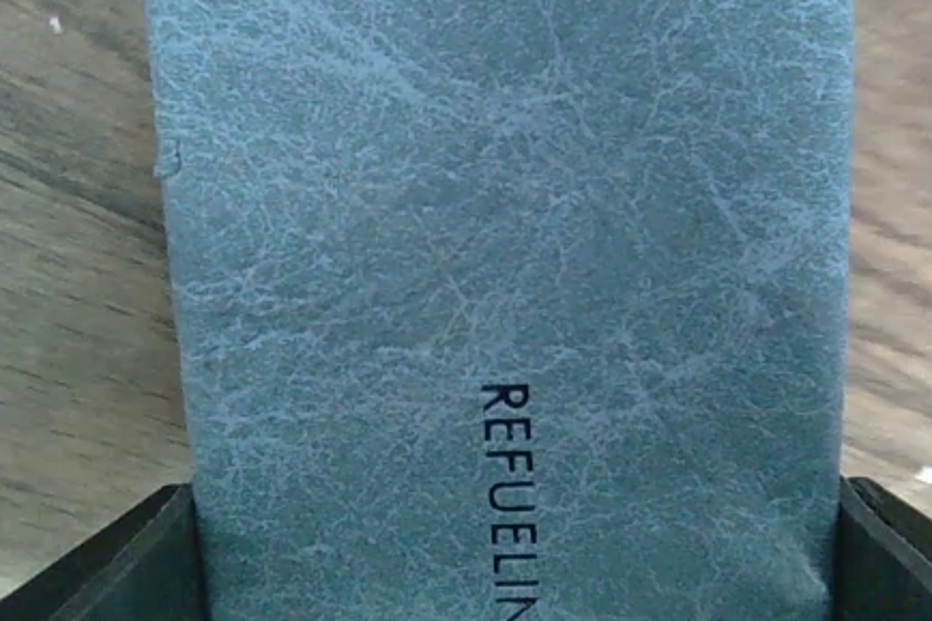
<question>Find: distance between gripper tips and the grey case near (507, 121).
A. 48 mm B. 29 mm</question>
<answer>A.</answer>
